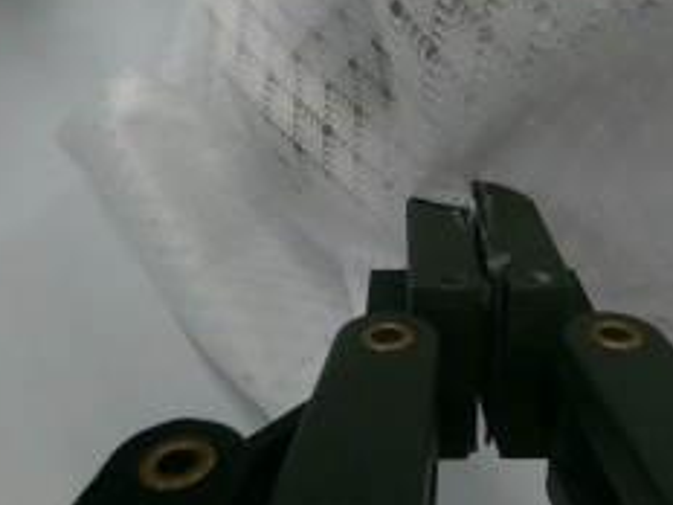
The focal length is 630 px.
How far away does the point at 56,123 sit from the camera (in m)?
0.236

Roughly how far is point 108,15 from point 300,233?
145mm

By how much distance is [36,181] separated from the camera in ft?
0.749

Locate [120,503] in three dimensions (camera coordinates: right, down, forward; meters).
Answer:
(-0.018, 0.021, 0.057)

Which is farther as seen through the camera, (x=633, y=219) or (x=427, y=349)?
(x=633, y=219)

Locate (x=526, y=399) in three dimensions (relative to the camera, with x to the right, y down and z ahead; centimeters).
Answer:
(2.3, 1.8, 7.6)

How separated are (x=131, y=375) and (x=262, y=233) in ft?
0.190

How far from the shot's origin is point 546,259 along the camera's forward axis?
0.078m

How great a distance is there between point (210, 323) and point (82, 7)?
16.0cm

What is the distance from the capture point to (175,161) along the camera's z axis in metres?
0.171

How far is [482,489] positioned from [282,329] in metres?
0.060

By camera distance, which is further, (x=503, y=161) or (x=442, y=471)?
(x=442, y=471)

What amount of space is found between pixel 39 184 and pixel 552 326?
0.657ft

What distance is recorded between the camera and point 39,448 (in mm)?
189

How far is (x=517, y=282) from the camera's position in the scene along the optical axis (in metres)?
0.074

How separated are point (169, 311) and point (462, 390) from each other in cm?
12.9

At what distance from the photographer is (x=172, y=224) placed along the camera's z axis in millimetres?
166

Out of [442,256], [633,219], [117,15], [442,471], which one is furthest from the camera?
[117,15]

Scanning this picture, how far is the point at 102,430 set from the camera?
0.184m

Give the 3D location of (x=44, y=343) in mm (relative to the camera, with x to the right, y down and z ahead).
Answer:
(-85, 27, 202)

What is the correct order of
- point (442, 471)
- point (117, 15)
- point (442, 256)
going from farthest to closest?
1. point (117, 15)
2. point (442, 471)
3. point (442, 256)

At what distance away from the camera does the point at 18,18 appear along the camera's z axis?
26.5cm

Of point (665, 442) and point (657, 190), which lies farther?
point (657, 190)
